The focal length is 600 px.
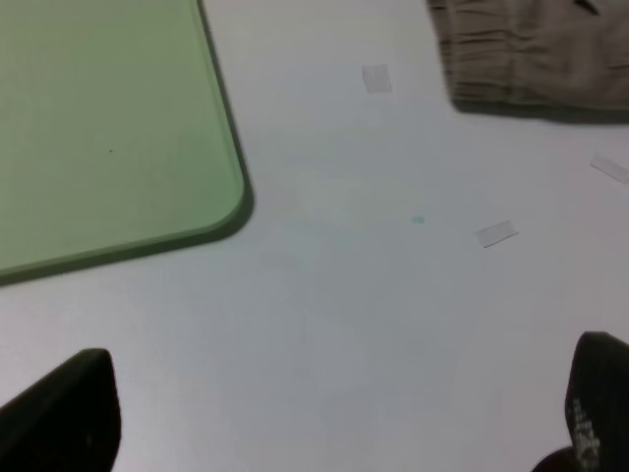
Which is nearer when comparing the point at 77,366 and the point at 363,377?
the point at 77,366

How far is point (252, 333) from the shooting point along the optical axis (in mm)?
363

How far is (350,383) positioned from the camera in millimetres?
350

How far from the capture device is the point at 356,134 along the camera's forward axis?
444 mm

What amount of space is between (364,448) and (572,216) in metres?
0.216

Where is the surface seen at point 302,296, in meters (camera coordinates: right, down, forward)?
(-0.007, 0.040, 0.376)

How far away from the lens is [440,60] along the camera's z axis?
484 mm

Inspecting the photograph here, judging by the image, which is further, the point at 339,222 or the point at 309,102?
the point at 309,102

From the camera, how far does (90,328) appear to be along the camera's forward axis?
0.360 meters

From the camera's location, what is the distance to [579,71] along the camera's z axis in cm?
44.7

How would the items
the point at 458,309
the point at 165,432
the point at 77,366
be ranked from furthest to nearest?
the point at 458,309 > the point at 165,432 > the point at 77,366

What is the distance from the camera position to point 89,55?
1.505 feet

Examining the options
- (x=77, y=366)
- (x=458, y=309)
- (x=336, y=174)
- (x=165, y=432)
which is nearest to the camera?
(x=77, y=366)

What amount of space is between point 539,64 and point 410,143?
112 millimetres

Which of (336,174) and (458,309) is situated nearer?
(458,309)

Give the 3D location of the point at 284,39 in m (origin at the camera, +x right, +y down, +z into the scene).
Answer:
(-0.024, -0.157, 0.489)

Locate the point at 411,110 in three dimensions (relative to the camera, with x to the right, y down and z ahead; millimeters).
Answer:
(74, -93, 457)

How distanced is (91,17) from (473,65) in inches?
11.78

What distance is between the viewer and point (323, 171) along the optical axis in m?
0.426

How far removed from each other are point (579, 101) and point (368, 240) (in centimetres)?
19.8

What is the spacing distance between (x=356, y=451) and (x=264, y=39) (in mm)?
325

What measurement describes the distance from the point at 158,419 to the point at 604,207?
0.325 m

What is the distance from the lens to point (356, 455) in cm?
33.0
